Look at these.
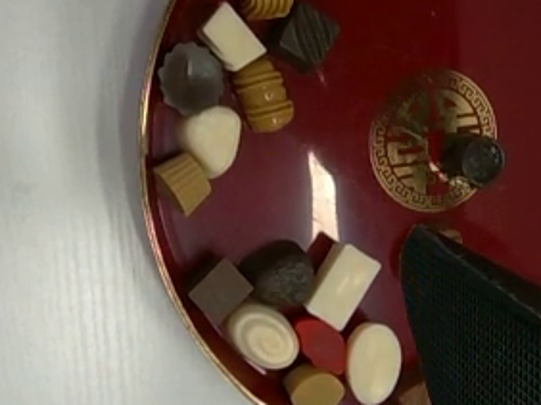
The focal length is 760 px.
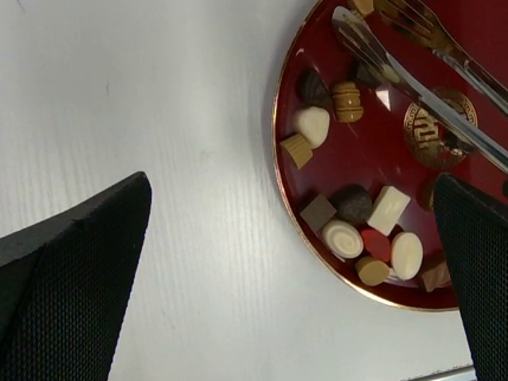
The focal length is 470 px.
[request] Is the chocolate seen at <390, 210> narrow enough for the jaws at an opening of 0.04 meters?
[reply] yes
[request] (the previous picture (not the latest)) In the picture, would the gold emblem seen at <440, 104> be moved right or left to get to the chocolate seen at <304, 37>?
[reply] left
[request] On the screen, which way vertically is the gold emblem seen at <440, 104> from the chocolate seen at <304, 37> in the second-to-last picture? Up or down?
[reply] down
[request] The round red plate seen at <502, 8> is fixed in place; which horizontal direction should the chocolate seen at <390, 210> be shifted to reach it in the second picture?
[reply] right
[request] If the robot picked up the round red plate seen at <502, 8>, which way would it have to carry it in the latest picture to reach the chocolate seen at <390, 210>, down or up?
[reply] down
